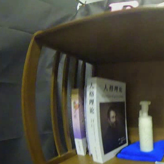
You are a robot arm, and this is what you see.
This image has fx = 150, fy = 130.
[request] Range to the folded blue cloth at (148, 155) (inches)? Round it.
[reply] It's 13 inches away.
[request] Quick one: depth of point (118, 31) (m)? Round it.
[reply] Its depth is about 0.32 meters.
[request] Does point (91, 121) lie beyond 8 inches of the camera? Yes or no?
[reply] yes
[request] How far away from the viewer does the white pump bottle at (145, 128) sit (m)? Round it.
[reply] Approximately 0.40 meters.
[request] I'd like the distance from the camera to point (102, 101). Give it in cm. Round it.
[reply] Estimated at 41 centimeters.
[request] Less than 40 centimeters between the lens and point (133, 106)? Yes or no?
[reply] no
